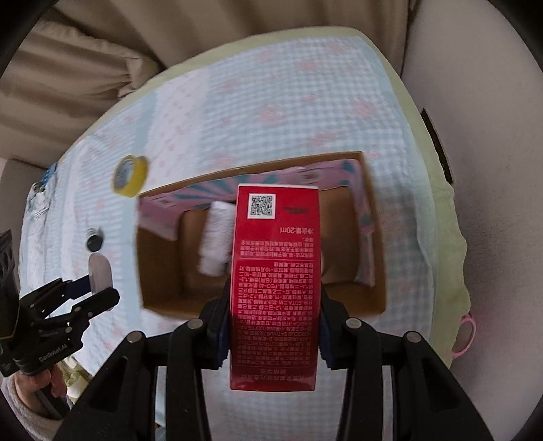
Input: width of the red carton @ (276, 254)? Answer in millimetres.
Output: Close to 41 millimetres.
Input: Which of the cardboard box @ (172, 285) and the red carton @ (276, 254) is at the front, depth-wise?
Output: The red carton.
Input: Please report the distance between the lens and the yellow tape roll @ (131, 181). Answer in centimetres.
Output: 37.1 centimetres from the camera.
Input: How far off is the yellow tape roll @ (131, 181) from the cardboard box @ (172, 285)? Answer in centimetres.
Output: Estimated: 25.4 centimetres.
